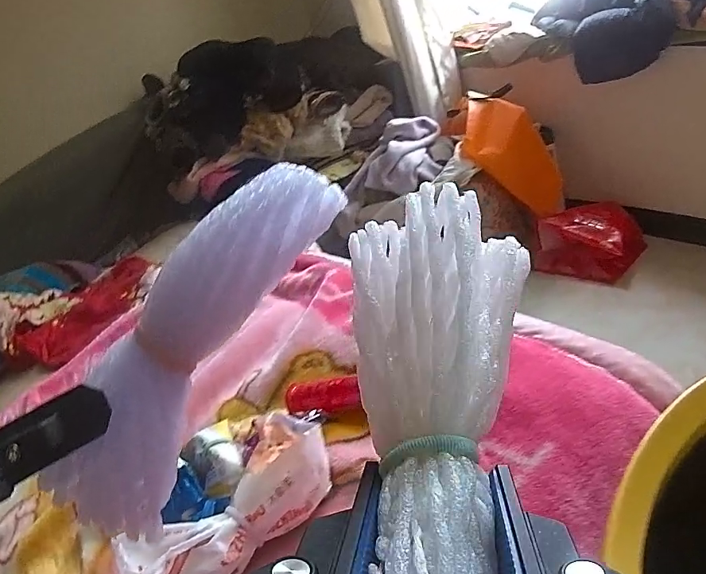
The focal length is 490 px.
Query: Please tell me the depth of the point at (192,251) as seen from the camera. Use feet.
Result: 0.5 feet.
Query: How far is the point at (586,308) from me, looking through this camera? Use feet.
Result: 4.1 feet.
Query: Does the point at (595,69) or the point at (203,404) sit farther from the camera?
Result: The point at (595,69).
Query: Could you estimate how far the point at (253,12) is from the camera? Use feet.
Result: 7.8 feet.
Query: What's nearer the camera in this picture, the point at (255,98) or the point at (626,110)?
Result: The point at (626,110).
